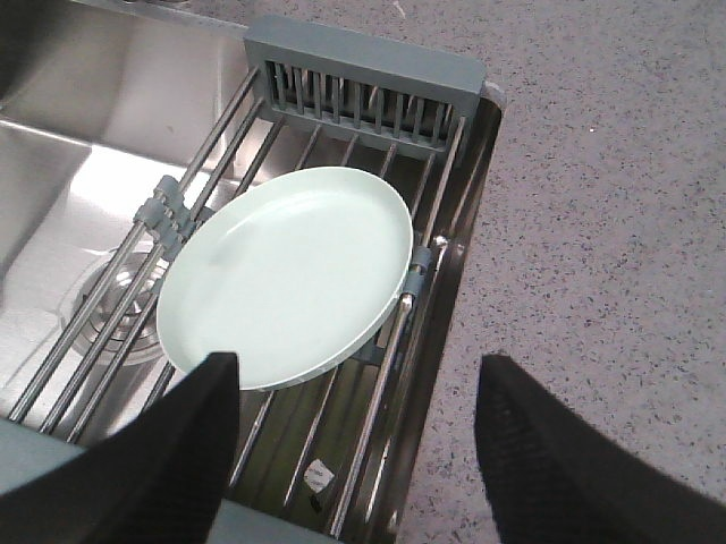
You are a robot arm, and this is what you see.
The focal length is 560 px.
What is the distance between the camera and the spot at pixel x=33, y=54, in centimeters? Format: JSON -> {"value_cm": 59.4}
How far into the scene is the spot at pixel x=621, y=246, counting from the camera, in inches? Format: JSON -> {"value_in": 13.6}
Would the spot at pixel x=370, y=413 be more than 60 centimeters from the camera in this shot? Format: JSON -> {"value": false}
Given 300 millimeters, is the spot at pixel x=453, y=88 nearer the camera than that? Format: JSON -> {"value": false}
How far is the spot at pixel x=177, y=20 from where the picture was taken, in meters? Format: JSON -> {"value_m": 0.483}
